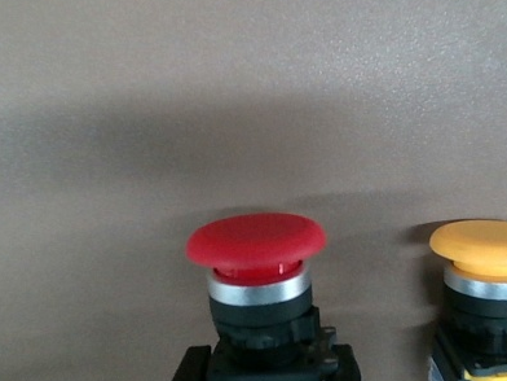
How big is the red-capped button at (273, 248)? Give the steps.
Physical size ≈ 3.7 cm
Opposite edges: (186, 248), (321, 248)
Size in the image = 321 - 186 = 135 px
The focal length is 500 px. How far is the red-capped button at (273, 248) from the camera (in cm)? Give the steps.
Distance = focal length × physical size / size in the image = 500 × 3.7 / 135 = 13.7 cm
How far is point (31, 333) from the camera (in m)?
0.19
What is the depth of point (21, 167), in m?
0.18
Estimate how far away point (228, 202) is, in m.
0.18
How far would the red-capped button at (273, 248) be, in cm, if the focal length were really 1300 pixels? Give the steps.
Distance = focal length × physical size / size in the image = 1300 × 3.7 / 135 = 35.6 cm
